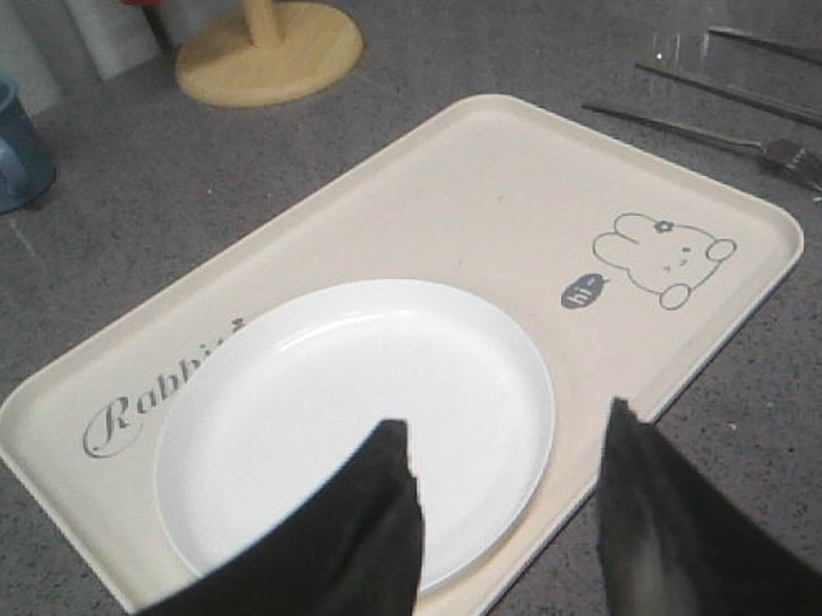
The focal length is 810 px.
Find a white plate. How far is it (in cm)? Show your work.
Position in the image: (293, 392)
Endpoints: (168, 416), (550, 445)
Size in the image = sqrt((550 - 168)^2 + (445 - 416)^2) = 383 px
Actual size: about 18.1 cm
Distance from the camera = focal length * actual size / size in the image = 810 * 18.1 / 383 = 38.3 cm
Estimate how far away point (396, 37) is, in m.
0.685
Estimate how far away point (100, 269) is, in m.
0.498
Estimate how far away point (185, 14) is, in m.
0.696
